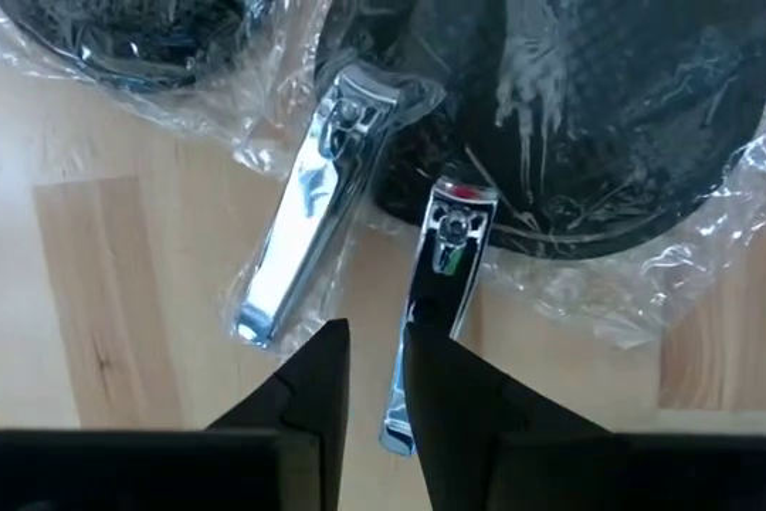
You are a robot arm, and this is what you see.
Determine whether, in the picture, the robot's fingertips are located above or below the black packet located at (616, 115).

In the picture, the robot's fingertips are below the black packet located at (616, 115).

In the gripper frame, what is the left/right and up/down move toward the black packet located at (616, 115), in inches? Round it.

The in-plane displacement from the gripper axis to the black packet located at (616, 115) amounts to 2 inches to the right and 2 inches up.

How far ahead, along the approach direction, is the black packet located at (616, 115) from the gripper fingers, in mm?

7 millimeters ahead.

